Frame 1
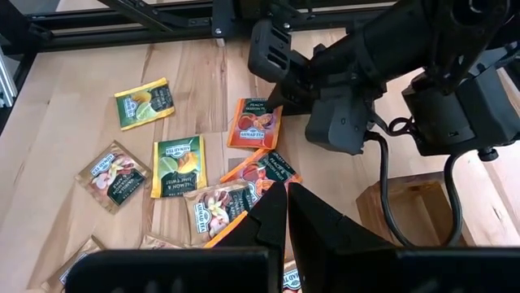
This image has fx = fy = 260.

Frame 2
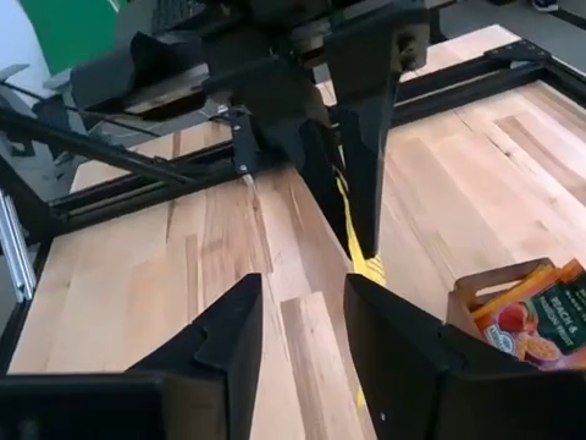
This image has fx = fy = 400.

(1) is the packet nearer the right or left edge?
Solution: right
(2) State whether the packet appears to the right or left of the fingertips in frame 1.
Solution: left
